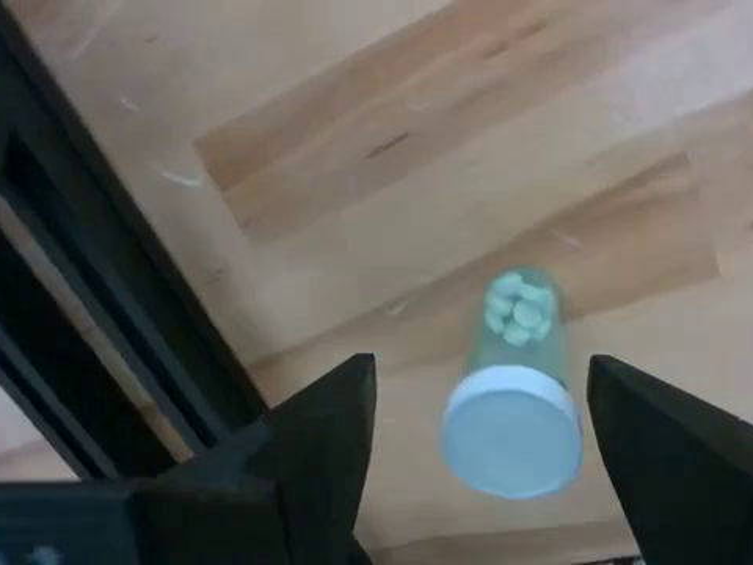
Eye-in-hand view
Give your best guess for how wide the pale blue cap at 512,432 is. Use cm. 2.7 cm.
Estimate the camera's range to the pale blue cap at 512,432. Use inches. 3.9 in.
